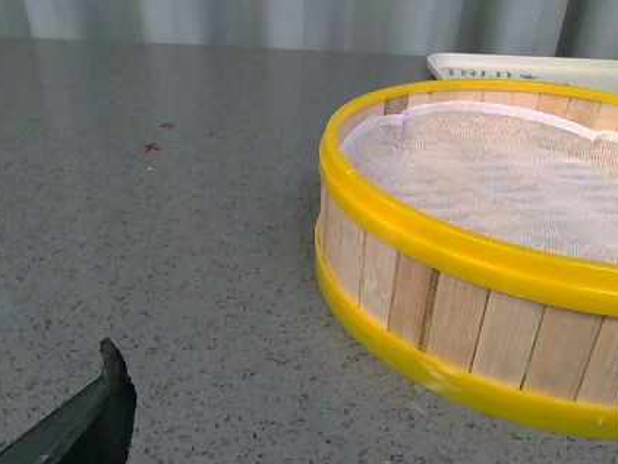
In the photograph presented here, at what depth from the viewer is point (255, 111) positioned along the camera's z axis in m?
0.507

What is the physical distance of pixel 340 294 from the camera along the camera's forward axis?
9.70 inches

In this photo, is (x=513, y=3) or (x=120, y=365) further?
(x=513, y=3)

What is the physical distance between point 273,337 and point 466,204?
122 mm

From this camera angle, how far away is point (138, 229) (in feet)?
1.052

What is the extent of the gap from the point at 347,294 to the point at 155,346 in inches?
3.18

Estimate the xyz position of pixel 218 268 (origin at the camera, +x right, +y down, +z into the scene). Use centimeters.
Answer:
(-4.4, 1.8, 28.8)

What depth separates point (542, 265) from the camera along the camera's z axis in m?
0.177

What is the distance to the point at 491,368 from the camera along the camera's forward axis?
0.199 meters

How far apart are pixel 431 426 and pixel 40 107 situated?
434 mm

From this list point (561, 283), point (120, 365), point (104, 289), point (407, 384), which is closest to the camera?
point (120, 365)

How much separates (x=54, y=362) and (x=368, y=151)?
184mm

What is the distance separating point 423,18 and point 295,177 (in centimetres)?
41.6

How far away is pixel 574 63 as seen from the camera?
680 mm

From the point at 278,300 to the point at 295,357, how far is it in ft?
0.127

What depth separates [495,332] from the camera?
19.3 cm

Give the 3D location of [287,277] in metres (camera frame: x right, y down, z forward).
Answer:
(-0.010, 0.022, 0.283)

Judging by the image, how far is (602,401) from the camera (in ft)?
0.629

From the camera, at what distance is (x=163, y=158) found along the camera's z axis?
40.7cm

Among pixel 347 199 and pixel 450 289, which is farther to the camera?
pixel 347 199

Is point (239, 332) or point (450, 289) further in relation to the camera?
point (239, 332)

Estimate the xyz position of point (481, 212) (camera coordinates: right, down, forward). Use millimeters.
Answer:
(84, -9, 286)

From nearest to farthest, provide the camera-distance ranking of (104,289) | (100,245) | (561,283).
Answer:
(561,283) < (104,289) < (100,245)
